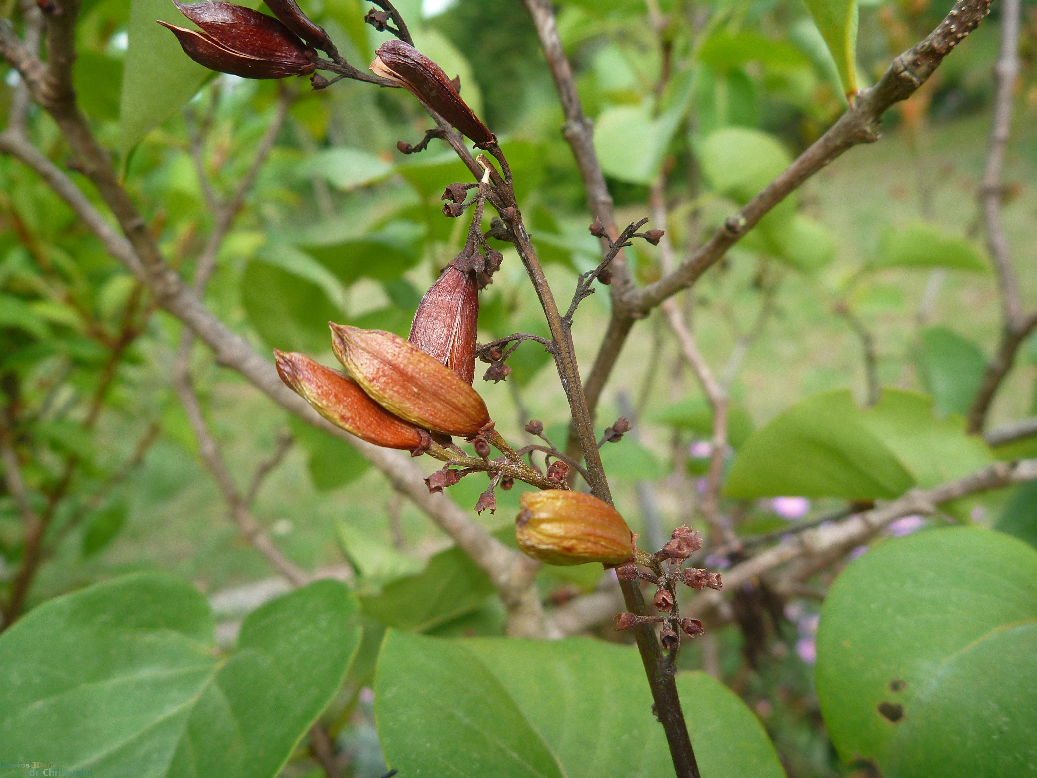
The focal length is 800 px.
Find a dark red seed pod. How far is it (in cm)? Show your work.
Position in the image: (428, 86)
Edges: (381, 46), (495, 141)
Size in pixels = √((495 − 381)² + (141 − 46)²) = 148 px
Actual size ≈ 1.2 cm
Distance from the camera = focal length × actual size ÷ size in pixels = 800 × 1.2 ÷ 148 = 6.5 cm
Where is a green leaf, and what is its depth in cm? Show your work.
Position in the image: (853, 450)
Edges: (731, 465), (980, 440)
Size in pixels = √((980 − 731)² + (465 − 440)²) = 250 px
Actual size ≈ 4.6 cm
Distance from the camera = focal length × actual size ÷ size in pixels = 800 × 4.6 ÷ 250 = 14.7 cm
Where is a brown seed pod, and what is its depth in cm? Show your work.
Position in the image: (410, 382)
Edges: (329, 324), (482, 427)
Size in pixels = √((482 − 329)² + (427 − 324)²) = 184 px
Actual size ≈ 1.5 cm
Distance from the camera = focal length × actual size ÷ size in pixels = 800 × 1.5 ÷ 184 = 6.5 cm
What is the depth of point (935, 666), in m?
0.09
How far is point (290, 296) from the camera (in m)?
0.18
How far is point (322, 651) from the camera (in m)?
0.10
